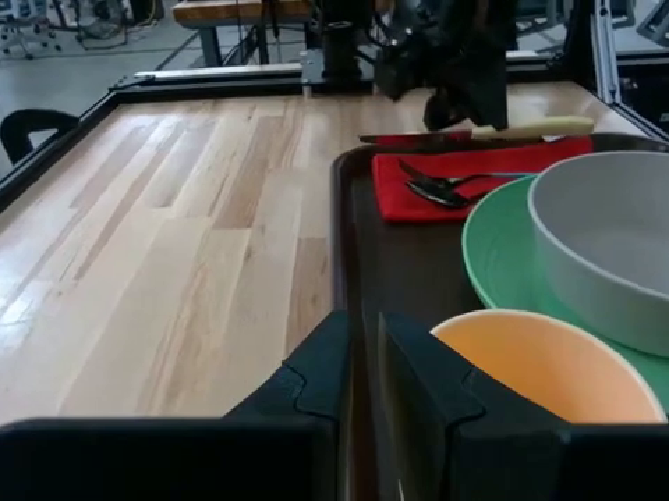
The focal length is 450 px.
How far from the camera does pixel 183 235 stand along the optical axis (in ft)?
1.38

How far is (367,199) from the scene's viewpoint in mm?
450

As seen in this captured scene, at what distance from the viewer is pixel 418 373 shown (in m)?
0.08

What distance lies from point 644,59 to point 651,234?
515 millimetres

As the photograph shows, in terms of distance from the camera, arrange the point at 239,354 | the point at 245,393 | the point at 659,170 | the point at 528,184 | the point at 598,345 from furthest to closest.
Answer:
the point at 528,184 > the point at 659,170 > the point at 239,354 > the point at 245,393 > the point at 598,345

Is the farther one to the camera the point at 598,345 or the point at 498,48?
the point at 498,48

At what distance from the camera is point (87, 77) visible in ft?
11.86

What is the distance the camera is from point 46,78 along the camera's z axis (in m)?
3.65

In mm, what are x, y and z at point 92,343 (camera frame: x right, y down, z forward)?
(-172, 66, 316)

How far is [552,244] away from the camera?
261 mm

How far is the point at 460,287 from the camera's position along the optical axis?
340 millimetres

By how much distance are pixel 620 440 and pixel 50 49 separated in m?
5.67

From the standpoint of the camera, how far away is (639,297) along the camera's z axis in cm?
22.6

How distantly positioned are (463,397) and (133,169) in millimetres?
558

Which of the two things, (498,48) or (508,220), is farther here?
(498,48)

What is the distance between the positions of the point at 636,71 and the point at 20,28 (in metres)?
5.49

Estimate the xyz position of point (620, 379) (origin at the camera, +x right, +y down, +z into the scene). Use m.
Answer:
(0.107, 0.048, 0.168)

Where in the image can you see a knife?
(480, 132)
